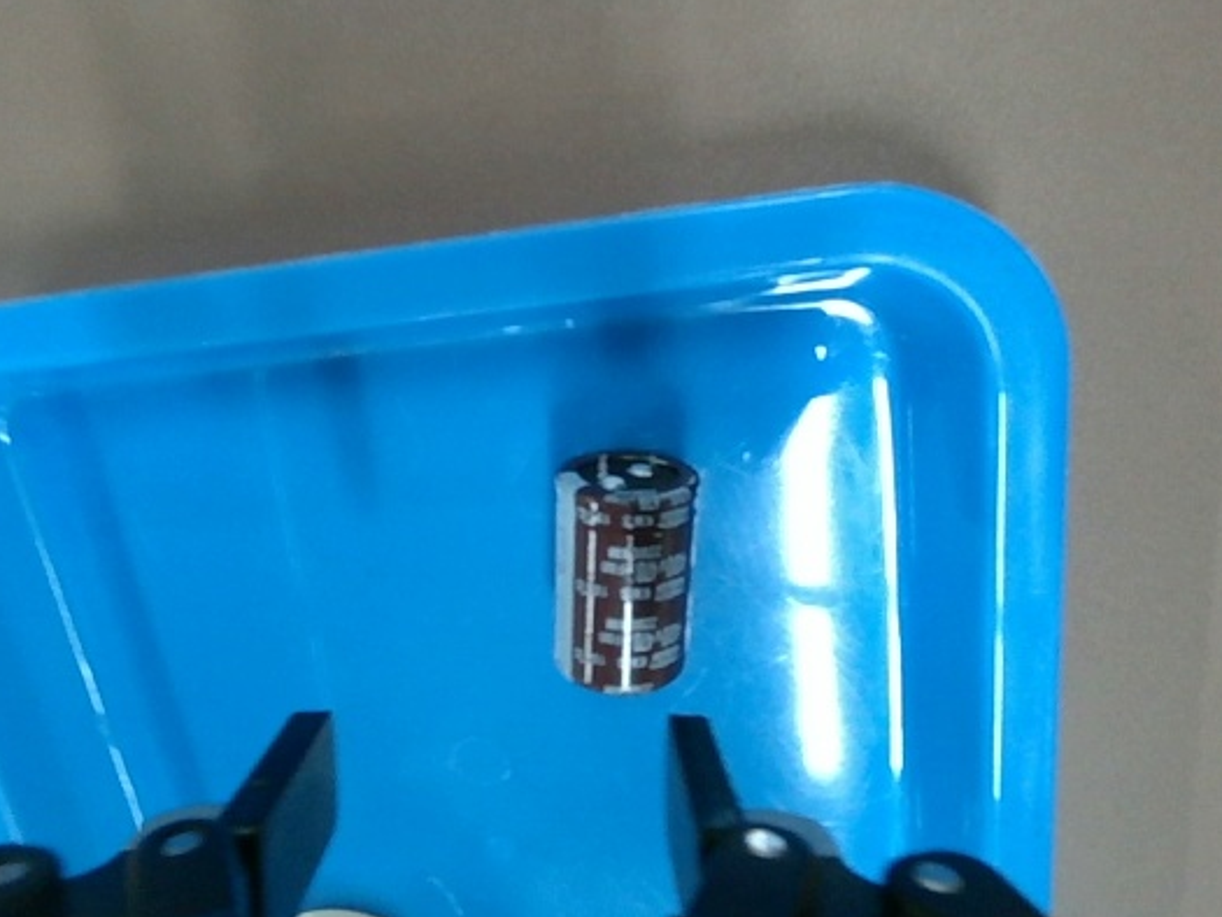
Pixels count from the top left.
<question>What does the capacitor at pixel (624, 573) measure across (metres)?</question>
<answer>I'd say 0.028 m.</answer>
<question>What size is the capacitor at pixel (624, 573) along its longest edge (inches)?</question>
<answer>2.0 in.</answer>
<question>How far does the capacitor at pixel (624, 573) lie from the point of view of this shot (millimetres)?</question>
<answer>I'd estimate 182 mm.</answer>
